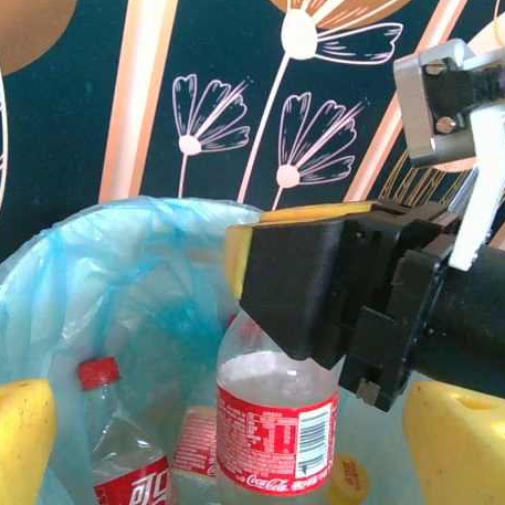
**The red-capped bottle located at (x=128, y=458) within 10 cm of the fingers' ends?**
no

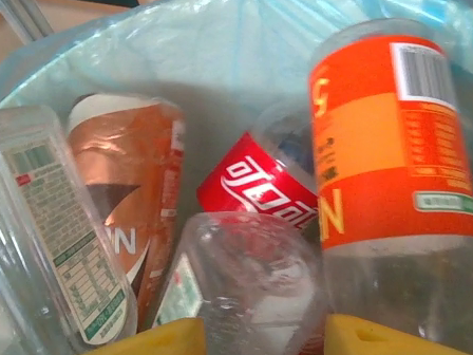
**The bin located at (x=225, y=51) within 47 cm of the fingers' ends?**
yes

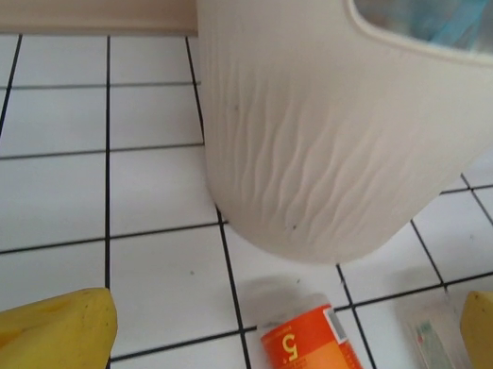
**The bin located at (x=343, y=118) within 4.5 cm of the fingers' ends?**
no

